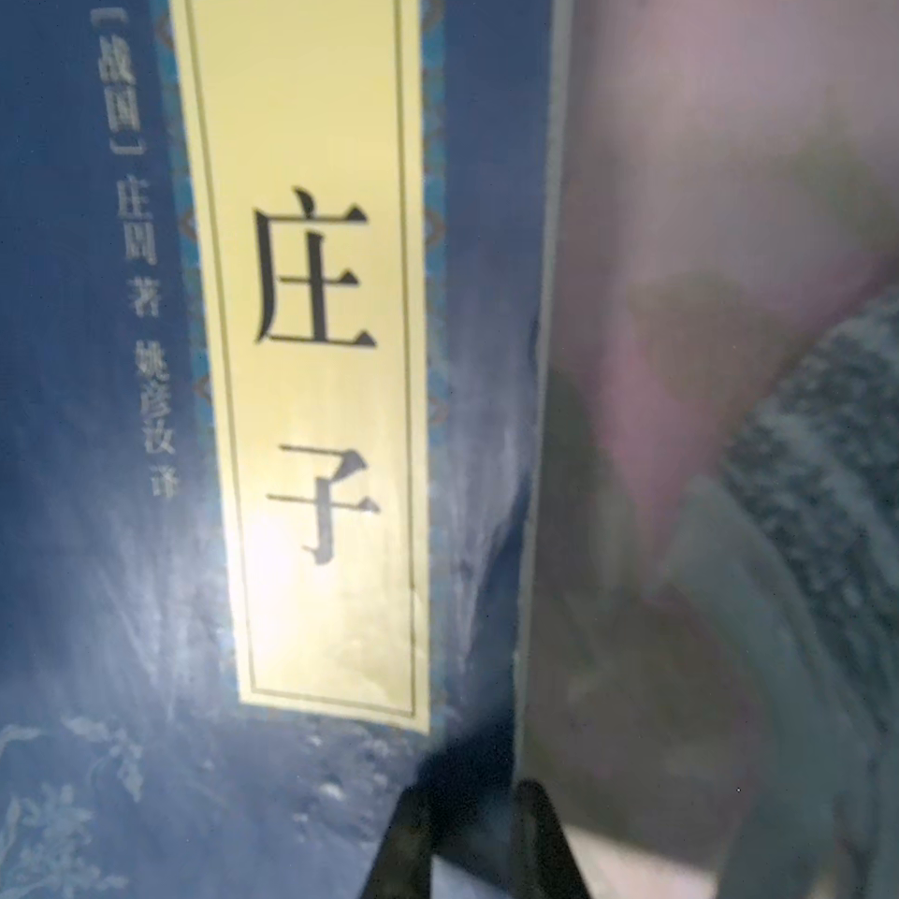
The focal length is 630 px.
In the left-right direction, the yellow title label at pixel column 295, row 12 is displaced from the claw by 17 mm left.
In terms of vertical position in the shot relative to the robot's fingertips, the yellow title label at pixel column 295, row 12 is further up.
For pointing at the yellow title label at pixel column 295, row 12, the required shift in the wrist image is up.
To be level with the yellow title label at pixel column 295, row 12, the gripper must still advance 18 mm.
